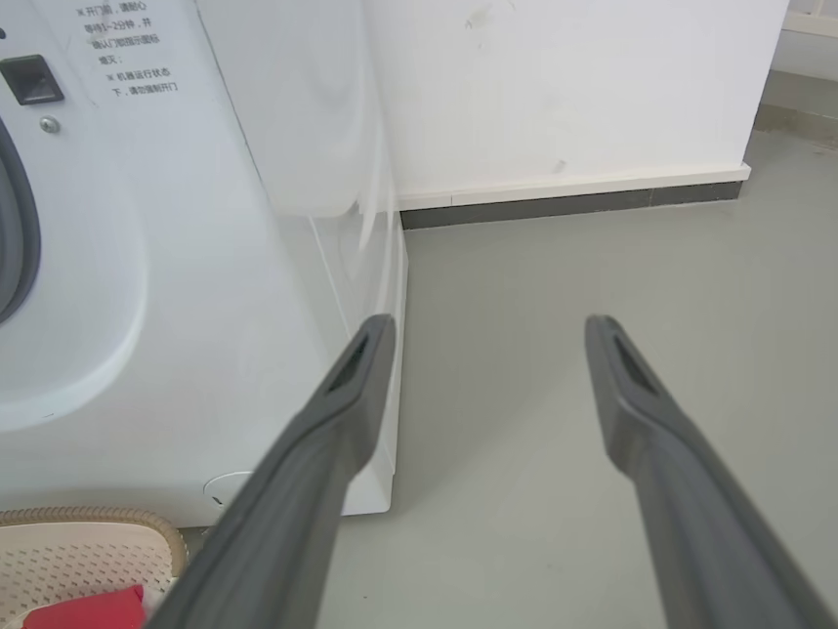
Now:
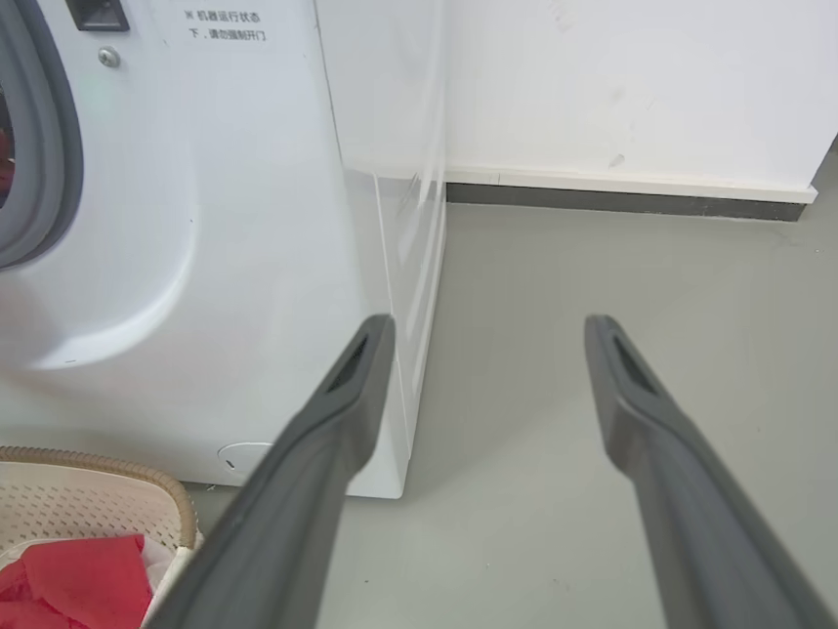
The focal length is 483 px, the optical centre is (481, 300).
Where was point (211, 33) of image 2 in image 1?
[131, 90]
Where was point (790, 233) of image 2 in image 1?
[735, 211]
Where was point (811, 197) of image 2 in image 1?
[745, 174]
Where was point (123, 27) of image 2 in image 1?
[58, 97]
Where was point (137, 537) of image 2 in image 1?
[136, 588]
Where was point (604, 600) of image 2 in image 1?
[597, 578]
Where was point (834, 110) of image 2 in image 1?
[750, 91]
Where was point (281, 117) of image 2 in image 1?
[204, 154]
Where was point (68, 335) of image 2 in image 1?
[40, 393]
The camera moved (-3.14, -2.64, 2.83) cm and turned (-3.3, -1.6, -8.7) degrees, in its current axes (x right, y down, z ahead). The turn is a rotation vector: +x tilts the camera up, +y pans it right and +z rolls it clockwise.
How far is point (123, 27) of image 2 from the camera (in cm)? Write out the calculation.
In image 1: (58, 97)
Lens distortion: too large to triangulate
Depth by eye ≈ 20.2 cm
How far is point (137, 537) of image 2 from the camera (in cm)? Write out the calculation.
In image 1: (136, 588)
Lens distortion: too large to triangulate
Depth by eye ≈ 45.8 cm
